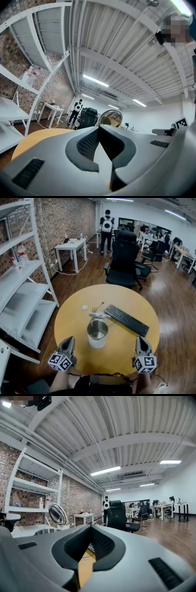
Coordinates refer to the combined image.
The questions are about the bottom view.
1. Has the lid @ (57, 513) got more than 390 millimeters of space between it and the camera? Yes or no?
No.
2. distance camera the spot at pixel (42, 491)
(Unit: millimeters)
1015 millimeters.
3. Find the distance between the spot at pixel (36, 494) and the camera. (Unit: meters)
1.077 meters.
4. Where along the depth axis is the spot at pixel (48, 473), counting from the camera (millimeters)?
1064 millimeters.
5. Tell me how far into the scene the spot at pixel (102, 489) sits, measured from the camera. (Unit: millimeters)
4672 millimeters.
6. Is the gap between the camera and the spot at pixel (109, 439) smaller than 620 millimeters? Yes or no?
No.
